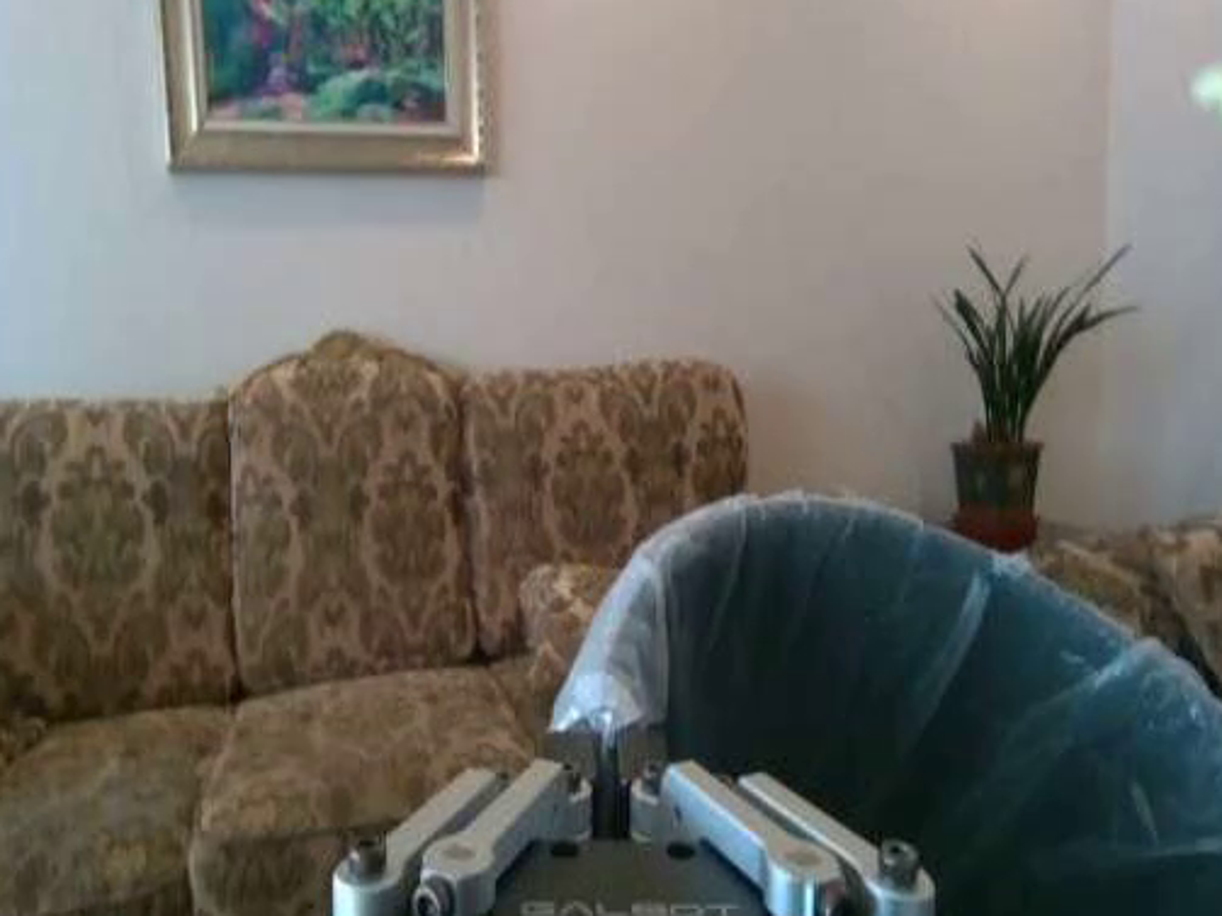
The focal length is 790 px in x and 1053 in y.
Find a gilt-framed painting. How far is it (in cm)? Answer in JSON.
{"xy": [324, 37], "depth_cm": 202.5}
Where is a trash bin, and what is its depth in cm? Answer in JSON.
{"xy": [1128, 856], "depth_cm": 26.1}
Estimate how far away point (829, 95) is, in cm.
247.0
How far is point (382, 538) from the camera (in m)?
1.826
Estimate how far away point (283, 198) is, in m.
2.047
